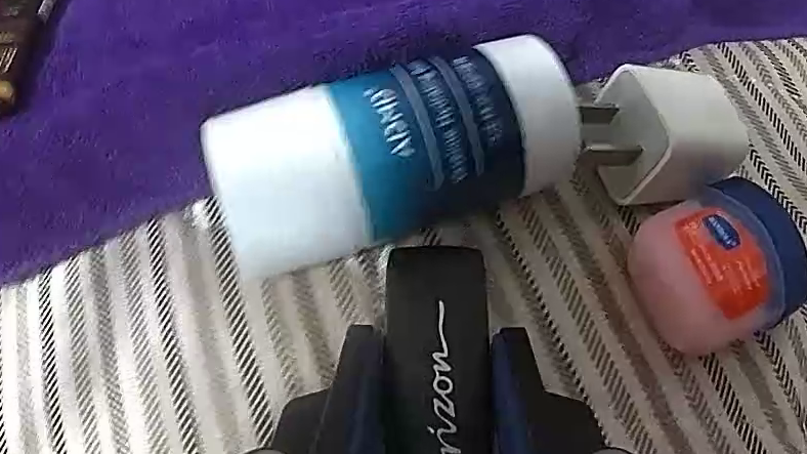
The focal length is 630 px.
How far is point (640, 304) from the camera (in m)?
0.135
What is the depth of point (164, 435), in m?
0.114
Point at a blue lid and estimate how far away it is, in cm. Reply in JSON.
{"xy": [781, 243], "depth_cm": 12.3}
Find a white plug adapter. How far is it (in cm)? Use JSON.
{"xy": [666, 131], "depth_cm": 12.8}
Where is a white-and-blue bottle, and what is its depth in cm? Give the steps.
Location: (394, 157)
Edges: (217, 204), (578, 100)
Size in pixels = sqrt((578 - 217)^2 + (204 - 100)^2) = 376 px
True size: about 7.5 cm
Depth = focal length * true size / size in pixels = 630 * 7.5 / 376 = 12.6 cm
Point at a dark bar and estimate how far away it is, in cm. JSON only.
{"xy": [0, 59], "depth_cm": 15.2}
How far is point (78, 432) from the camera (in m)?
0.112
